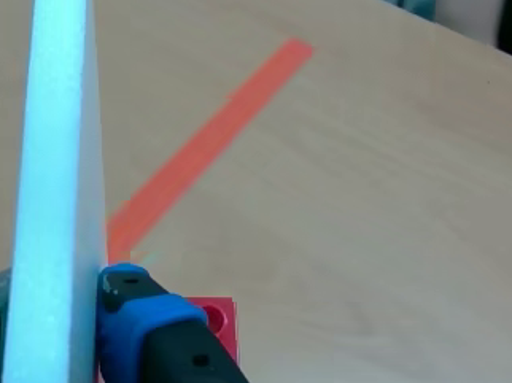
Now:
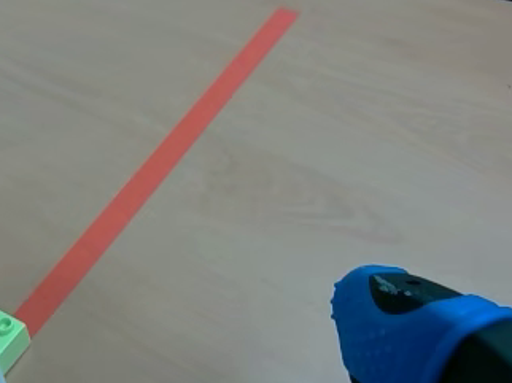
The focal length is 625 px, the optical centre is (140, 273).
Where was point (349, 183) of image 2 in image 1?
[369, 283]
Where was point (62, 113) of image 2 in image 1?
[8, 135]
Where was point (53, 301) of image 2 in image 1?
out of view
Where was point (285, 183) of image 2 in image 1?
[289, 273]
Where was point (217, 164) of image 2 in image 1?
[203, 234]
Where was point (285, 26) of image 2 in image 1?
[298, 64]
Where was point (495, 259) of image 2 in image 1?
out of view
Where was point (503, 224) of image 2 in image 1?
out of view
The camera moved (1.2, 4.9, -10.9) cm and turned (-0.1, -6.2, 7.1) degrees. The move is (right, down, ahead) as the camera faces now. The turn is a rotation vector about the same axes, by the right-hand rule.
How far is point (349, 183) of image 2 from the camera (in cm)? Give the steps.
In image 1: (369, 283)
Lens distortion: small
With the camera's turn undone = (369, 283) rotated by (0.1, 6.2, -7.1) degrees = (448, 248)
Disparity in x = 448 - 349 = 99 px
Pixels from centre = 448 - 140 = 308 px
Depth = (focal length · move right - pixels from centre · move ahead) / disparity = (625 · 1.2 - 308 · (-10.9)) / 99 = (750 - (-3357.2)) / 99 = 4107.2 / 99 = 41.5 cm
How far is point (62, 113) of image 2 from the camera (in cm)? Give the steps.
In image 1: (8, 135)
Lens distortion: small
With the camera's turn undone = (8, 135) rotated by (0.1, 6.2, -7.1) degrees = (61, 149)
Disparity in y = 149 - 113 = 36 px
Pixels from centre = 149 - 273 = -124 px
Depth = (focal length · move down - pixels from centre · move ahead) / disparity = (625 · 4.9 - (-124) · (-10.9)) / 36 = (3062.5 - 1351.6) / 36 = 1710.9 / 36 = 47.5 cm
